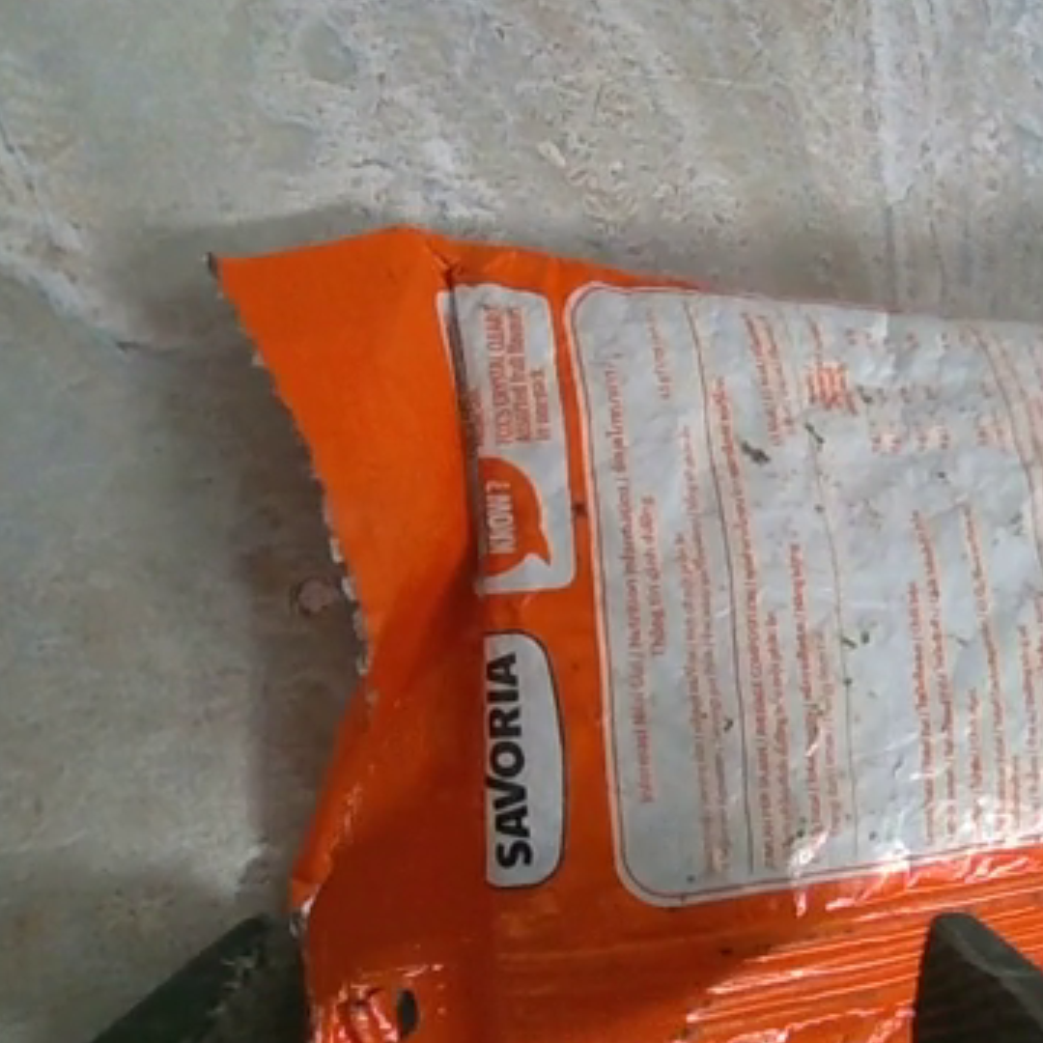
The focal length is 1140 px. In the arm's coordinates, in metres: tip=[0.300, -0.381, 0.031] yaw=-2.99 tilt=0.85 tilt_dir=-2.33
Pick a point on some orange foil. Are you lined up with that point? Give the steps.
Orange foil: pixel (827, 641)
Going straight down, the gripper lands at: (606, 978)
Gap right in the image ≈ 0.018 m
Gap up in the image ≈ 0.028 m
Image right, in the arm's axes = (cos(yaw), sin(yaw)) = (cos(-2.99), sin(-2.99)) = (-0.989, -0.151)
Image up, in the arm's axes = (-sin(yaw), cos(yaw)) = (0.151, -0.989)
Move = gap right · image right + gap up · image up = 0.018 · (-0.989, -0.151) + 0.028 · (0.151, -0.989) = (-0.014, -0.030) m
New position = tip + move = (0.300, -0.381) + (-0.014, -0.030) = (0.286, -0.411) m
Length of the move = √((-0.014)² + (-0.030)²) = 0.033 m
Lined up (within 0.02 m)? 0.033 ≥ 0.02, so no
